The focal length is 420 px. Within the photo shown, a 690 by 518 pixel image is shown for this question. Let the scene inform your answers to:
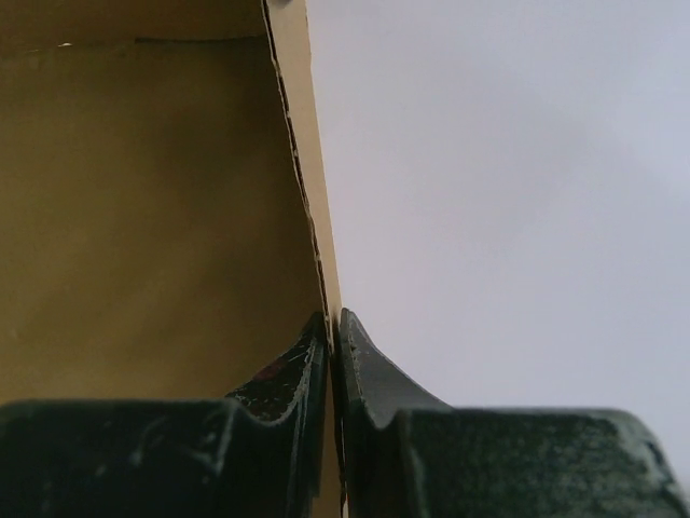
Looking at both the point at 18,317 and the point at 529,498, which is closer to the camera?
the point at 529,498

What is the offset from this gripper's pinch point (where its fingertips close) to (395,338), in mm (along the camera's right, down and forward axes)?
(82, 98, 509)

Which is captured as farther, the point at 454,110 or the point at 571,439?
the point at 454,110

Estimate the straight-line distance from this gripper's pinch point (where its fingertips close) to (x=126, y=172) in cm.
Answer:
9.7

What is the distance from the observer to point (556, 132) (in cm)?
47.2

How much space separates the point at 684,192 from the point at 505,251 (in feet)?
0.649

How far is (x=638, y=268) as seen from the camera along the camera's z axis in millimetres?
506

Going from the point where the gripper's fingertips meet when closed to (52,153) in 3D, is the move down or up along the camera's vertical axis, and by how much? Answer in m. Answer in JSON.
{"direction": "up", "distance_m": 0.061}

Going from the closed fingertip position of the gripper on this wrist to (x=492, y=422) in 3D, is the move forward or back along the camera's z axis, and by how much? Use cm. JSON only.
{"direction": "back", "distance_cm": 11.6}

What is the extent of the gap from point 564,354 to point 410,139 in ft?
1.194

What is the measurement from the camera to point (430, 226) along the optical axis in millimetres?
565

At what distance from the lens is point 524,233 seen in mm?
531

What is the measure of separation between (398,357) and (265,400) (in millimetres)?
621

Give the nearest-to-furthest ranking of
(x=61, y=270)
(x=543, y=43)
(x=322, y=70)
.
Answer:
(x=61, y=270) → (x=543, y=43) → (x=322, y=70)

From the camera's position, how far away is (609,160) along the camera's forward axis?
46.8 centimetres

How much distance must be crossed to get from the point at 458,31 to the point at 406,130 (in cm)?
11.9

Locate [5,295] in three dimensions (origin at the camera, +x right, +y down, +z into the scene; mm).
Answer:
(-140, 13, 172)

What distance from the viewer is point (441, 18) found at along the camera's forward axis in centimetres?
45.9

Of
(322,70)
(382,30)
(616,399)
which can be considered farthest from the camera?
(616,399)

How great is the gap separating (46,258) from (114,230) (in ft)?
0.103

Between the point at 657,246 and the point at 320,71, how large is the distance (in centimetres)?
45.4

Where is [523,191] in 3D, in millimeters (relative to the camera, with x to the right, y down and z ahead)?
(217, -86, 510)

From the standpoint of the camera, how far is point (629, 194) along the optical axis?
1.565 ft

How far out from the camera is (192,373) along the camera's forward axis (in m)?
0.169

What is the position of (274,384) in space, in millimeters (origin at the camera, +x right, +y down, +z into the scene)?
(-14, 24, 83)

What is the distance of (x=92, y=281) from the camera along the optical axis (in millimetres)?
170
